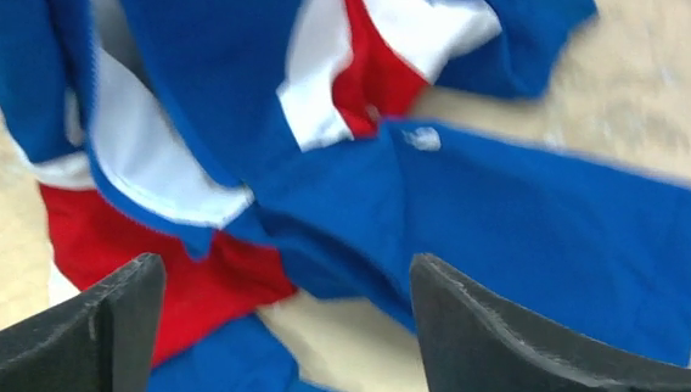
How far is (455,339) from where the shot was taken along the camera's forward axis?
11.3 centimetres

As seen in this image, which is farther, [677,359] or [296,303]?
[296,303]

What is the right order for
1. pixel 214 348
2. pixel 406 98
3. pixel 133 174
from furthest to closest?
pixel 406 98
pixel 214 348
pixel 133 174

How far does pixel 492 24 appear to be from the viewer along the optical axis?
1.239 feet

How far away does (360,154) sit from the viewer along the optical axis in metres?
0.305

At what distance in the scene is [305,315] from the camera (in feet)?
1.156

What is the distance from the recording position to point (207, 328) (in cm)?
33.1

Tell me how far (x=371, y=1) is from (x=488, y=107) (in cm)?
12.0

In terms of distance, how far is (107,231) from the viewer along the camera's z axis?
0.345 meters

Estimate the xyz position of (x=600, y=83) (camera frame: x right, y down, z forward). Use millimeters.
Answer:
(192, -85, 423)

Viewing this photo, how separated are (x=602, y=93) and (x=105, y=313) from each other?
412 millimetres

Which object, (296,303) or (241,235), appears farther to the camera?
(296,303)

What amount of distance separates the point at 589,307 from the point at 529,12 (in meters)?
0.227

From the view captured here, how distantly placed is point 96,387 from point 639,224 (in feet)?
0.988

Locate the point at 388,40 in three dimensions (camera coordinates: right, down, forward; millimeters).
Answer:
(28, -106, 370)

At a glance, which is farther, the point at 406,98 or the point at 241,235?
the point at 406,98

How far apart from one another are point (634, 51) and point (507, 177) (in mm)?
210

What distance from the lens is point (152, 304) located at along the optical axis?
13.4 centimetres

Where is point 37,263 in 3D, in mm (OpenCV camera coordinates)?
(-237, 52, 381)

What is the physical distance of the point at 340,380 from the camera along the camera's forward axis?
333 mm

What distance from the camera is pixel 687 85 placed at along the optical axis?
418mm

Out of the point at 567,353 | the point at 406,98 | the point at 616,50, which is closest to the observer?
the point at 567,353

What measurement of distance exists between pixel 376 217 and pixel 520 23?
0.212 m
